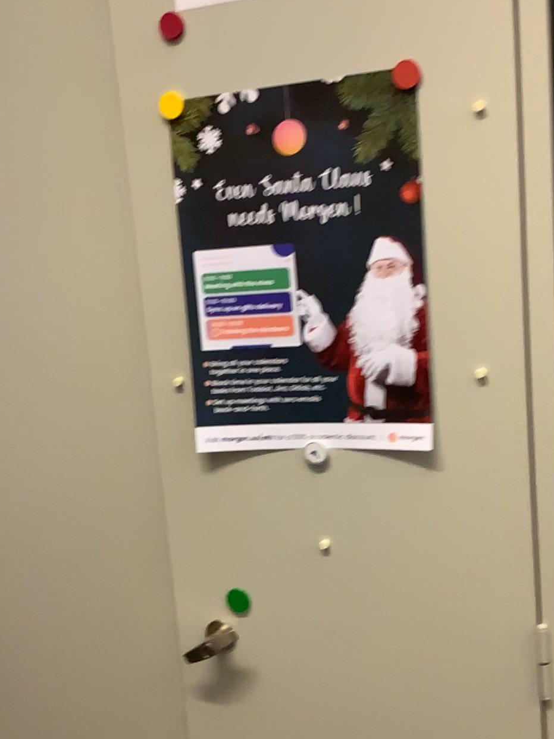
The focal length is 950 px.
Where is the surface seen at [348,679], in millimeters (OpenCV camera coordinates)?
(89, 385, 1177)

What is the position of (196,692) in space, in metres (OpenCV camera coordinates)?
(-0.11, 0.43, 1.26)

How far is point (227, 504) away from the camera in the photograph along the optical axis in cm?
119

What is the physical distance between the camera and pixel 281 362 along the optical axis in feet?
3.73

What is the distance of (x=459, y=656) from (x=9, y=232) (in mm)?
788

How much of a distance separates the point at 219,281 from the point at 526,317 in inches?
14.2

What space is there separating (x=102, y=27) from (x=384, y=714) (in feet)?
2.96

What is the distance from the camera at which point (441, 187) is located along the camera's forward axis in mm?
1041

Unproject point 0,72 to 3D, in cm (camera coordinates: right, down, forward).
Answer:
(-36, -38, 124)

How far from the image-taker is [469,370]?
1064 mm

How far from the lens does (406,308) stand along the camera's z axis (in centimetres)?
107

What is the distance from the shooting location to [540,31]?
983 millimetres

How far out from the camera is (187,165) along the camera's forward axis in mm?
1133

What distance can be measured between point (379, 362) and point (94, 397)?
39 cm

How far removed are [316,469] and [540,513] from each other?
0.86ft

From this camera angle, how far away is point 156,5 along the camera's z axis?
1116 mm

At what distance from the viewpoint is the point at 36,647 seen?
1.37m

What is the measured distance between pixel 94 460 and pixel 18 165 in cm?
40
